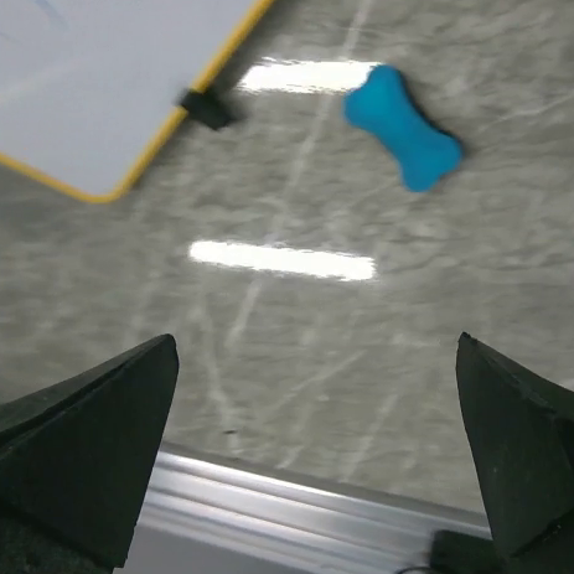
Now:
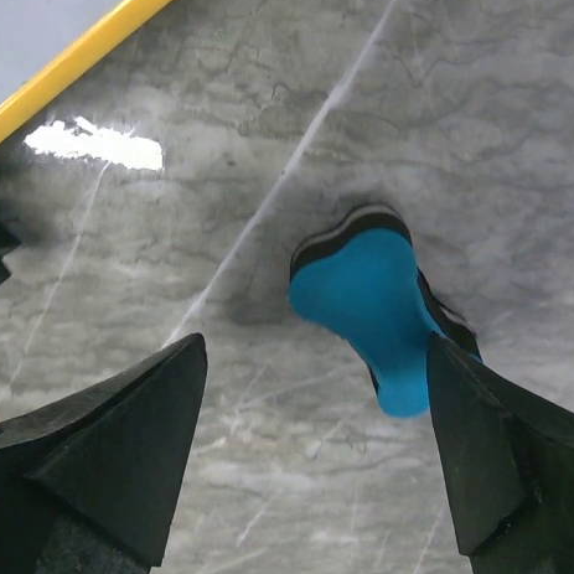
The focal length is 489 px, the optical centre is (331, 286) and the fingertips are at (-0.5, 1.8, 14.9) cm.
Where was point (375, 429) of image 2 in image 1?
[419, 230]
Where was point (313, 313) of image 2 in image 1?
[355, 117]
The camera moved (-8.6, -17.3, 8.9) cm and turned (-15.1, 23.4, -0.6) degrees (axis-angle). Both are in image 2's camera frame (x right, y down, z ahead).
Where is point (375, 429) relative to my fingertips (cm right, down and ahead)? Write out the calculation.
Match in image 1: (419, 230)
Lens distortion: small
With the camera's turn undone = (419, 230) rotated by (15.1, -23.4, 0.6) degrees = (216, 89)
Shift in y = 89 − 429 = -340 px
Pixels from centre = 89 − 286 = -197 px
Depth = (focal length × move down − pixels from centre × move ahead) ÷ shift = (489 × (-17.3) − (-197) × 8.9) ÷ (-340) = (-8459.7 − (-1753.3)) ÷ (-340) = -6706.4 ÷ (-340) = 19.7 cm
Right of the camera = (x − centre x) × depth ÷ focal length = (375 − 331) × 19.7 ÷ 489 = 1.8 cm
Down from the camera = (y − centre y) × depth ÷ focal length = (429 − 286) × 19.7 ÷ 489 = 5.8 cm
From the fingertips = (right, down, depth) − fingertips = (1.8, 5.8, 19.7) − (-0.5, 1.8, 14.9) = (2.3, 4.0, 4.8) cm
Between the fingers? no
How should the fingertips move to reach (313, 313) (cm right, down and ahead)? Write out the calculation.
Match in image 1: (355, 117)
Lens distortion: small
With the camera's turn undone = (355, 117) rotated by (15.1, -23.4, 0.6) degrees = (137, -68)
Shift in y = -68 − 313 = -381 px
Pixels from centre = -68 − 286 = -354 px
Depth = (focal length × move down − pixels from centre × move ahead) ÷ shift = (489 × (-17.3) − (-354) × 8.9) ÷ (-381) = (-8459.7 − (-3150.6)) ÷ (-381) = -5309.1 ÷ (-381) = 13.9 cm
Right of the camera = (x − centre x) × depth ÷ focal length = (313 − 331) × 13.9 ÷ 489 = -0.5 cm
Down from the camera = (y − centre y) × depth ÷ focal length = (313 − 286) × 13.9 ÷ 489 = 0.8 cm
From the fingertips = (right, down, depth) − fingertips = (-0.5, 0.8, 13.9) − (-0.5, 1.8, 14.9) = (0.0, -1.0, -1.0) cm
Between the fingers? maybe
